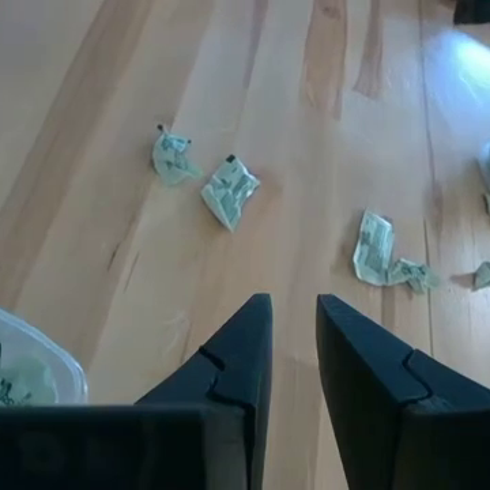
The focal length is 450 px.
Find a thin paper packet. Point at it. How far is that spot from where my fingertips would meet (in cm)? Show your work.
Where the fingertips would meet: pixel (304, 318), depth ≈ 10.9 cm
Thin paper packet: pixel (226, 192), depth ≈ 30.0 cm
Ahead = object depth − fingertip depth = 30.0 − 10.9 = 19.1 cm
Right of the fingertips ≈ -3.4 cm
Down from the fingertips ≈ -5.2 cm
Total distance = √(ahead² + right² + down²) = √(19.1² + (-3.4)² + (-5.2)²) = 20.1 cm
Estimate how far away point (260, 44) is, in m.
0.39
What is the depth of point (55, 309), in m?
0.23
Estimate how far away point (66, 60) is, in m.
0.30
